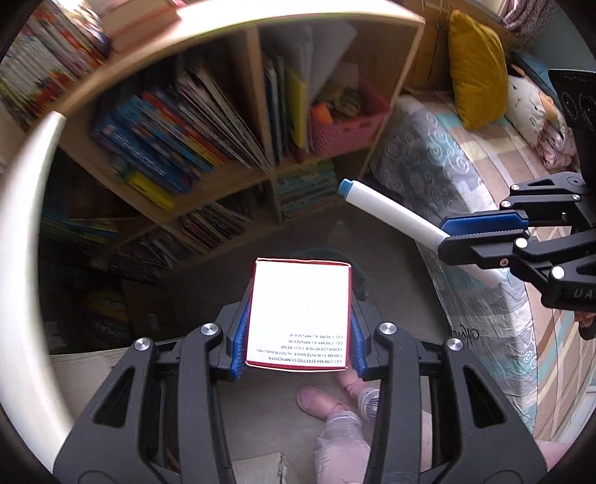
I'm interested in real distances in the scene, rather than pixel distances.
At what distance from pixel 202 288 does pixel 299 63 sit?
774mm

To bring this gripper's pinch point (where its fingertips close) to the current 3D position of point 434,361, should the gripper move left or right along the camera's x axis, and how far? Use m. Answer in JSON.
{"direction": "right", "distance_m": 0.047}

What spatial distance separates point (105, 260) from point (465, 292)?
1.057 meters

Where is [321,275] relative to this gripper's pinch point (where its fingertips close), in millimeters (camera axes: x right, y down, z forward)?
(9, -19, -44)

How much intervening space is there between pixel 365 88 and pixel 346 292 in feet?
1.794

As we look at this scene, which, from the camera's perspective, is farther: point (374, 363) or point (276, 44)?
point (276, 44)

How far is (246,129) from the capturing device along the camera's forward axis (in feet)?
1.152

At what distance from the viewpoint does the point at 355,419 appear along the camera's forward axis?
19.13 inches

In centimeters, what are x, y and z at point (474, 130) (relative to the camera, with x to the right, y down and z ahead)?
(53.1, -31.1, 49.2)

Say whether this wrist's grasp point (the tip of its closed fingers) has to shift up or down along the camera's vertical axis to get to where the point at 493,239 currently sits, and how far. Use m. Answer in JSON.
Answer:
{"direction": "up", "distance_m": 0.032}

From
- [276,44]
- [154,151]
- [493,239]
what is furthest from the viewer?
[154,151]

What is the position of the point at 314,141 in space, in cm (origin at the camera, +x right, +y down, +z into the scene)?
(3.4, -20.4, 48.1)

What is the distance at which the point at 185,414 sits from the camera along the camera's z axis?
0.038m

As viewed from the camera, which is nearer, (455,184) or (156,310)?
(455,184)

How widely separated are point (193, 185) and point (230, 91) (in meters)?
0.242

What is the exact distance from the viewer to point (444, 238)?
113 mm

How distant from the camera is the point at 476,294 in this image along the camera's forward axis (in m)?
0.483

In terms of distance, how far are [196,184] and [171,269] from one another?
462mm

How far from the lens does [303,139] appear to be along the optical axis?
44.8cm

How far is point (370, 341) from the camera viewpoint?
7.0cm

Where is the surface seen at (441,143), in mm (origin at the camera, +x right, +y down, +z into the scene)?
(363, -231, 471)

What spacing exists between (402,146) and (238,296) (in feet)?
2.402

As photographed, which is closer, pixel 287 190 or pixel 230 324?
pixel 230 324

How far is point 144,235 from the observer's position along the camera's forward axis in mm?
537

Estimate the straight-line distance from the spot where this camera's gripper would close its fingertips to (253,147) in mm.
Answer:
329

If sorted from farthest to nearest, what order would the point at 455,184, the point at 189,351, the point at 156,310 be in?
the point at 156,310, the point at 455,184, the point at 189,351

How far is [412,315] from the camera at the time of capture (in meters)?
0.765
